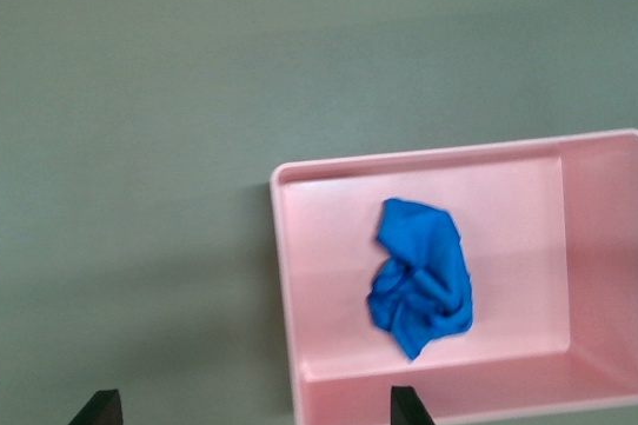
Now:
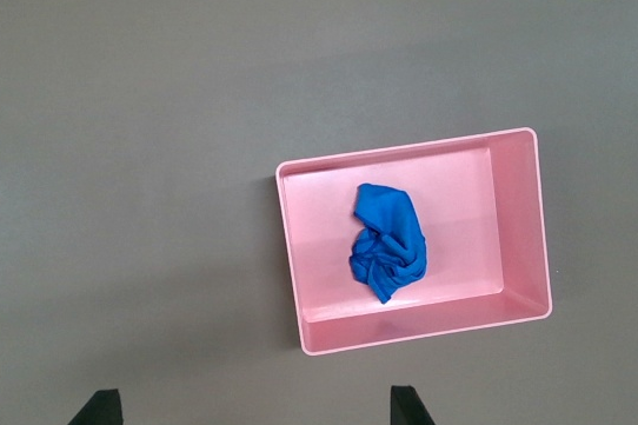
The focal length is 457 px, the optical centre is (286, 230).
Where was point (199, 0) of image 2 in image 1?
out of view
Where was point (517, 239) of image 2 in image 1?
[598, 283]
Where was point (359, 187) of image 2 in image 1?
[385, 203]
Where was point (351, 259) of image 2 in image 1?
[369, 299]
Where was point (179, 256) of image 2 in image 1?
[137, 285]
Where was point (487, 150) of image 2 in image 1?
[559, 160]
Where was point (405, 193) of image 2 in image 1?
[447, 214]
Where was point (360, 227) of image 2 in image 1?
[384, 257]
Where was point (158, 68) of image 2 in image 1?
[118, 29]
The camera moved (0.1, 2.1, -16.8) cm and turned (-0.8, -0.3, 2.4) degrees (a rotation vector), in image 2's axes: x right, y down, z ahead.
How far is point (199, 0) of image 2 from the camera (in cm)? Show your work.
Match in image 1: out of view, so can't triangulate
Depth by eye ≈ 60.7 cm
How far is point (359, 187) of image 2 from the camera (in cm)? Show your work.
Match in image 1: (385, 203)
Lens distortion: small
Corrected for the turn = (385, 203) rotated by (0.8, 0.3, -2.4) degrees = (386, 192)
Shift in x = 386 - 359 = 27 px
Pixels from centre = 386 - 286 = 100 px
Depth = (focal length · move right - pixels from centre · move ahead) / shift = (457 · 0.1 - 100 · (-16.8)) / 27 = (45.7 - (-1680)) / 27 = 1725.7 / 27 = 63.9 cm
